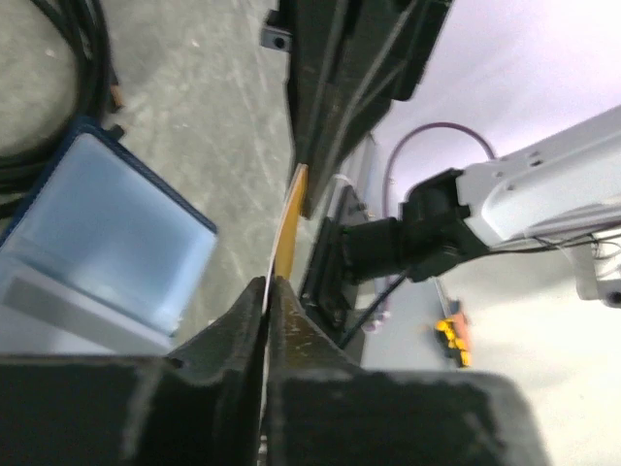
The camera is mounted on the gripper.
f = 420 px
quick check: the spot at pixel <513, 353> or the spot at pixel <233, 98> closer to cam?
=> The spot at pixel <233, 98>.
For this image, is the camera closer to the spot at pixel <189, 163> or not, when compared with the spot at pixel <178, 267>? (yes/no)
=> No.
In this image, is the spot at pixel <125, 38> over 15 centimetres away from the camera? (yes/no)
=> Yes.
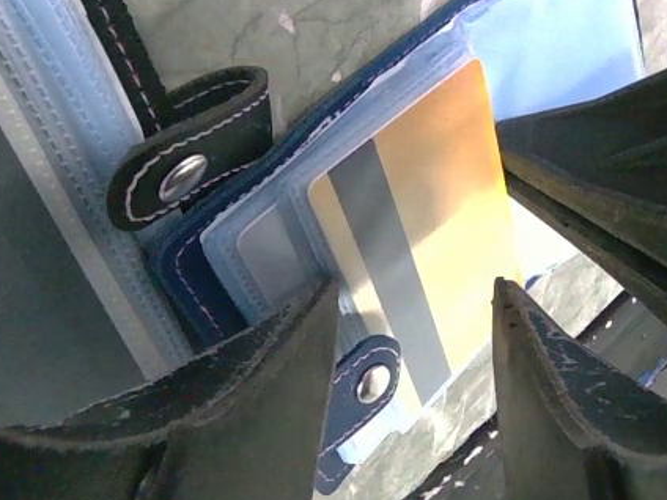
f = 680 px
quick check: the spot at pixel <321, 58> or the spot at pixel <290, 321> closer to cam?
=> The spot at pixel <290, 321>.
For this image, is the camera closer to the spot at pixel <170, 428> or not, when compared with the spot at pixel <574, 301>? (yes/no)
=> Yes.
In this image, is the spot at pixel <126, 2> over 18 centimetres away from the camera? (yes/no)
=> No.
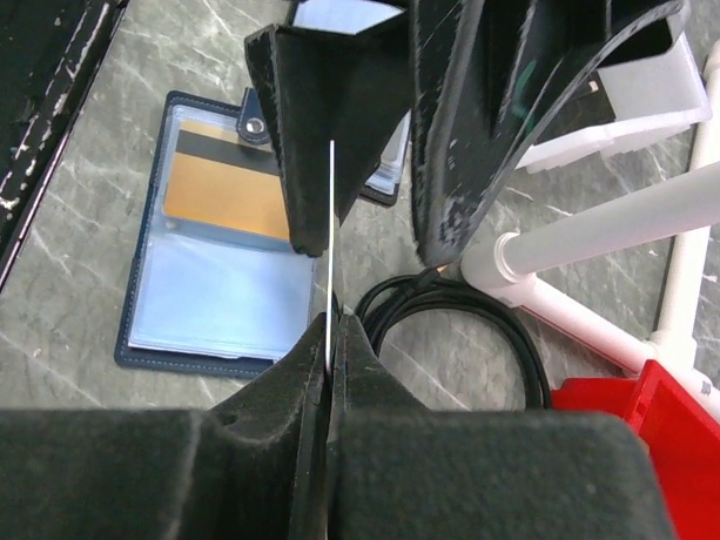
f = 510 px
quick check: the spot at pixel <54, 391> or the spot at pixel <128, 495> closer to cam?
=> The spot at pixel <128, 495>.
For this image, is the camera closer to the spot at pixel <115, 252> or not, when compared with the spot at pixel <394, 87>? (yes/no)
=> No.
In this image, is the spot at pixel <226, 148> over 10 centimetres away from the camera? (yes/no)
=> Yes.
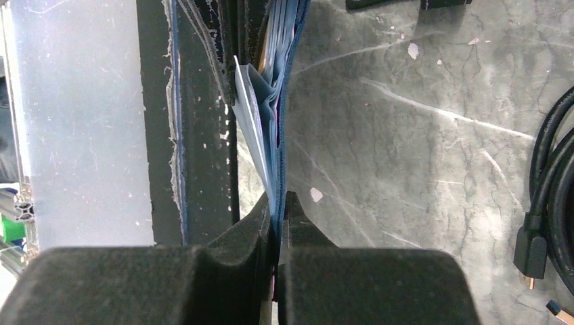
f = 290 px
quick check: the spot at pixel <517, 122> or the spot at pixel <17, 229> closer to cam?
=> The spot at pixel <517, 122>.
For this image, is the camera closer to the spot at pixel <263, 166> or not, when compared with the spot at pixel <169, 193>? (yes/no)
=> Yes.
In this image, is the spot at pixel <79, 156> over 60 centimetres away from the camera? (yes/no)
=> No.
